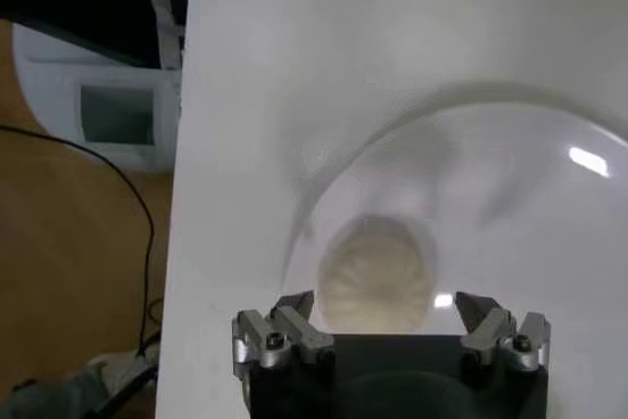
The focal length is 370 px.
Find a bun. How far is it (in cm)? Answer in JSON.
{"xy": [370, 277], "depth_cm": 29.0}
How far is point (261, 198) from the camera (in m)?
0.302
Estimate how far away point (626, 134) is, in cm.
28.7
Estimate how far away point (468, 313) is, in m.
0.205
